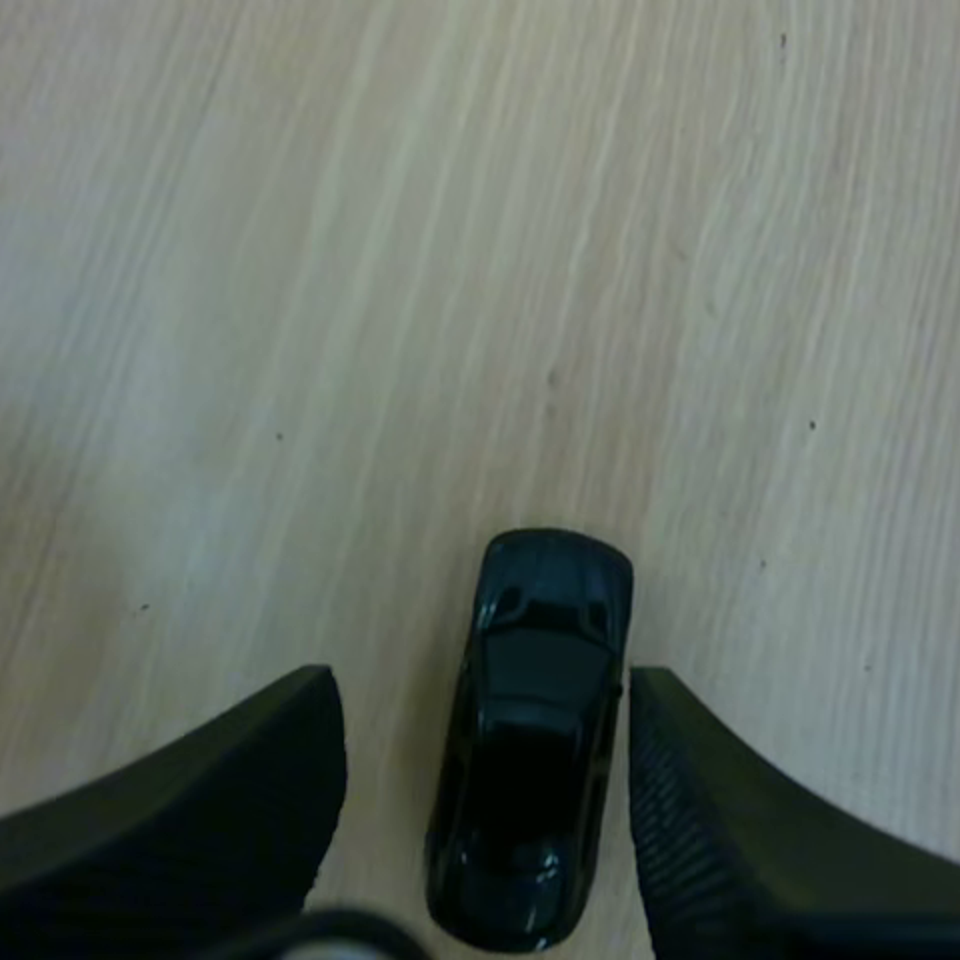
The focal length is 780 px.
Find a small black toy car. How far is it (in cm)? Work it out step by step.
Position in the image: (531, 781)
Edge pixels: (449, 729), (611, 753)
Size in the image = sqrt((611 - 449)**2 + (753 - 729)**2) = 164 px
Real size ~ 2.7 cm
Depth = focal length * real size / size in the image = 780 * 2.7 / 164 = 12.8 cm
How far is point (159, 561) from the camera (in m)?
0.144
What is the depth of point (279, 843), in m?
0.104
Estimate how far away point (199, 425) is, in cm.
14.9
